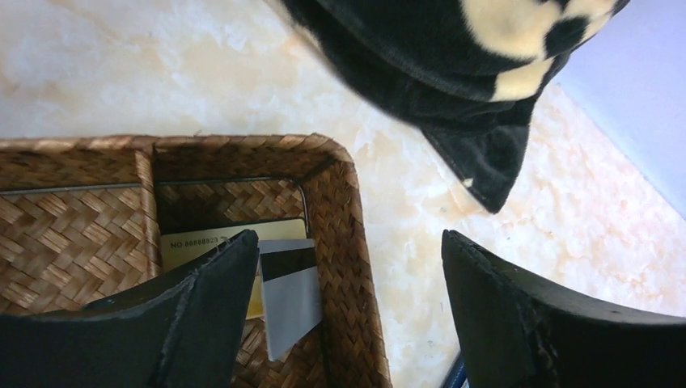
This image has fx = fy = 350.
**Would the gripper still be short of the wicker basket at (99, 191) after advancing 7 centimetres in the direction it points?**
no

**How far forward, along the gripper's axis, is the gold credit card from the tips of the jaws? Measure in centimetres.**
2.2 centimetres

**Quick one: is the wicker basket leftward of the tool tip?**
yes

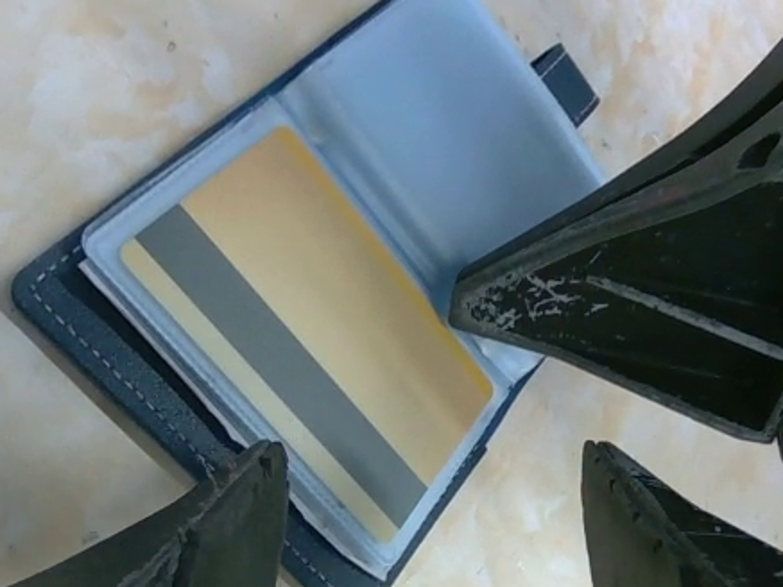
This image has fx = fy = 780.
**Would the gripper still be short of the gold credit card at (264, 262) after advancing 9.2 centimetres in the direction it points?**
no

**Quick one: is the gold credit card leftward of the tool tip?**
yes

